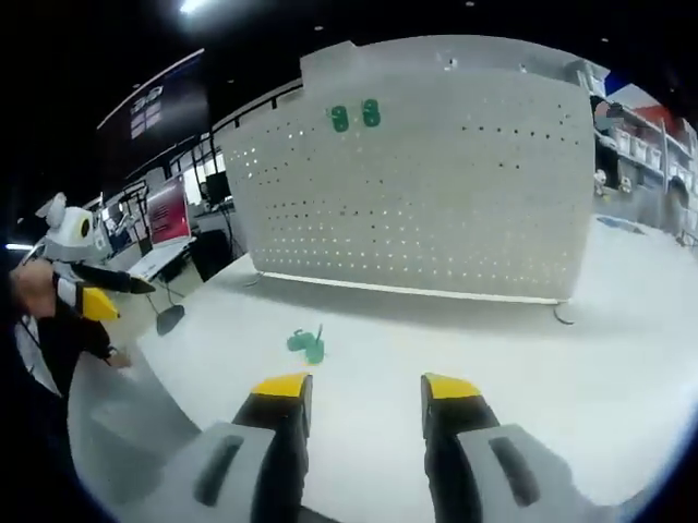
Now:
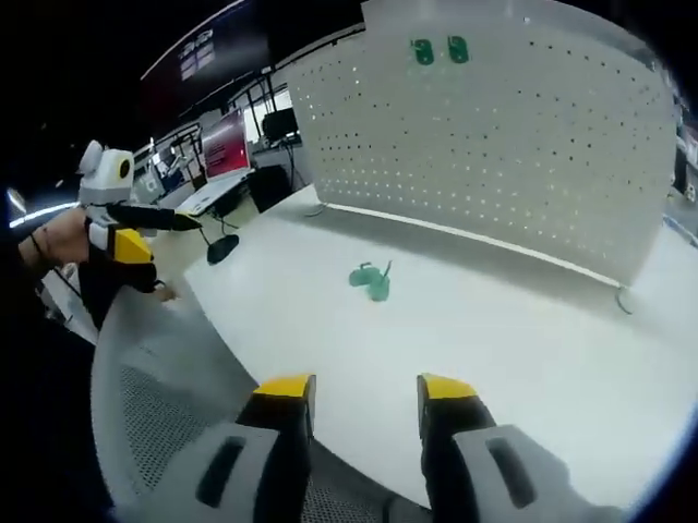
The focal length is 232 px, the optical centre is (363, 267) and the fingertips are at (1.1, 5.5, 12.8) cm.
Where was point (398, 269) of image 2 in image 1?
[330, 331]
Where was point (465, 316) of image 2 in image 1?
[398, 366]
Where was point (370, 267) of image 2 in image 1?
[303, 333]
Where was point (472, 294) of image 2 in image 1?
[404, 345]
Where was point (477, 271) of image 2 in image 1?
[408, 322]
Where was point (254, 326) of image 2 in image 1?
[206, 392]
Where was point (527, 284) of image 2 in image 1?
[460, 324]
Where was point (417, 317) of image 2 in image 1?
[352, 374]
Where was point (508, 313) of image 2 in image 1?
[442, 355]
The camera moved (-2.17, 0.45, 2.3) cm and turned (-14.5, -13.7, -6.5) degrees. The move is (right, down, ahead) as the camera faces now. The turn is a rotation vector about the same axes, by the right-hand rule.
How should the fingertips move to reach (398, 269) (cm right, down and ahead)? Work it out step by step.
Same point in image 1: (330, 331)
Lens distortion: too large to triangulate
Depth: about 34.9 cm
Right of the camera = (x - centre x) * depth / focal length = (398 - 363) * 34.9 / 232 = 5.3 cm
Down from the camera = (y - centre y) * depth / focal length = (269 - 267) * 34.9 / 232 = 0.3 cm
From the fingertips = (right, down, depth) - fingertips = (5.3, 0.3, 34.9) - (1.1, 5.5, 12.8) = (4.2, -5.2, 22.1) cm
Is that point where the fingertips would close? no
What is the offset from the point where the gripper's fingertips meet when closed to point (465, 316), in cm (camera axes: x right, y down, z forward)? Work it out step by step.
Same point in image 1: (398, 366)
Lens distortion: too large to triangulate
Depth: about 26.0 cm
Right of the camera: about 12.4 cm
Down from the camera: about 6.0 cm
From the fingertips = (right, down, depth) - fingertips = (12.4, 6.0, 26.0) - (1.1, 5.5, 12.8) = (11.3, 0.5, 13.2) cm
Is that point where the fingertips would close? no
